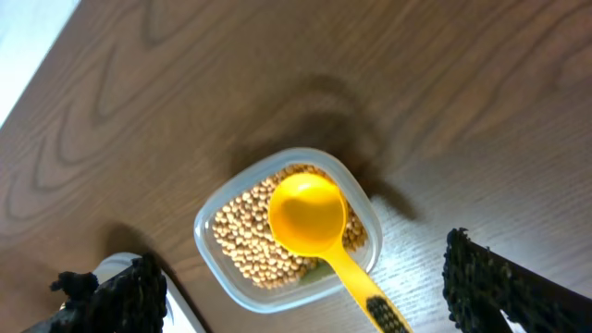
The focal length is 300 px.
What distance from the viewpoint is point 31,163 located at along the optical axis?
45.5 centimetres

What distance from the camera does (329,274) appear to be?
253 millimetres

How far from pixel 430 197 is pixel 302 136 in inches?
5.13

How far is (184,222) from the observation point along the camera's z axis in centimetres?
37.9

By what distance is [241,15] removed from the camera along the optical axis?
28.9 cm

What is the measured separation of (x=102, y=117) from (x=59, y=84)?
0.258ft

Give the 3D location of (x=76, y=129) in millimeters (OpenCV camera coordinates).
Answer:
(-293, -48, 402)

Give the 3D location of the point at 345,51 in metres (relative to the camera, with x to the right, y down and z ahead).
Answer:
(0.046, -0.100, 0.264)

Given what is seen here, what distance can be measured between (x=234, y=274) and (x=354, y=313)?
0.467 ft

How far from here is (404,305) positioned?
30.6 centimetres

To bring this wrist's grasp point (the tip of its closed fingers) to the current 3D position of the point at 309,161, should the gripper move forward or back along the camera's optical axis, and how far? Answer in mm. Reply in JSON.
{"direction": "forward", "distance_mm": 130}

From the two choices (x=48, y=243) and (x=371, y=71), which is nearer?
(x=371, y=71)

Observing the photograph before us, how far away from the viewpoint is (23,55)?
367 mm

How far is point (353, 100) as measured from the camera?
271 mm

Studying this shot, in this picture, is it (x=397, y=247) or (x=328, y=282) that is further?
(x=397, y=247)

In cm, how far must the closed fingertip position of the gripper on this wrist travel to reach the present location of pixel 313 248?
14.9

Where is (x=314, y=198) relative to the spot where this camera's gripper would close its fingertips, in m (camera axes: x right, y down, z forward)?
(0.018, -0.007, 0.152)

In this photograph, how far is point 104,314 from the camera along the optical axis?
0.069 meters

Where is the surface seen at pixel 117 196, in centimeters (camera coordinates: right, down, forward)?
(-24.0, 4.3, 40.9)

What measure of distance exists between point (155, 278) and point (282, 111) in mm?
225

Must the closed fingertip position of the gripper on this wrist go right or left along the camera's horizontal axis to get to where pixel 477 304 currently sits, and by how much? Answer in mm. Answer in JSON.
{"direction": "right", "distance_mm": 42}

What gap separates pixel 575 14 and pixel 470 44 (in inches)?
2.48

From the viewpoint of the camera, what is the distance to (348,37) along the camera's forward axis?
0.261 meters

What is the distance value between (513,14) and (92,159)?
485 mm

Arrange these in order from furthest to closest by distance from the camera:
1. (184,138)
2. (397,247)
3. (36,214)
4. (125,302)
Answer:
(36,214)
(184,138)
(397,247)
(125,302)

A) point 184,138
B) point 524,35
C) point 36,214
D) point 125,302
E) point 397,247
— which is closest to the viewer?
point 125,302

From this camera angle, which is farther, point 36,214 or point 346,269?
point 36,214
